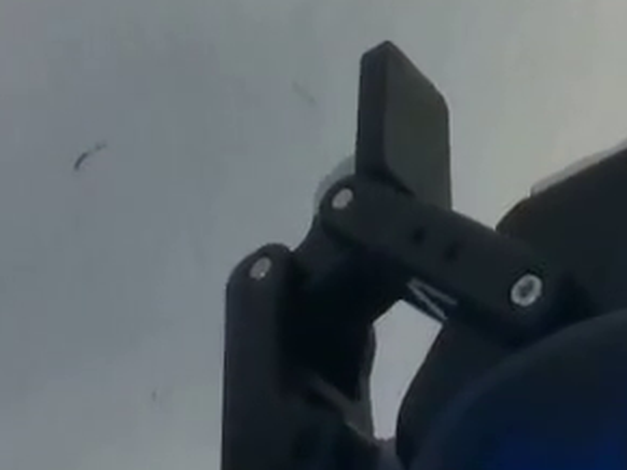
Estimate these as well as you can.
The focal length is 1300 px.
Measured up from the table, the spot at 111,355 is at 0mm.
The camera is 359mm above the table.
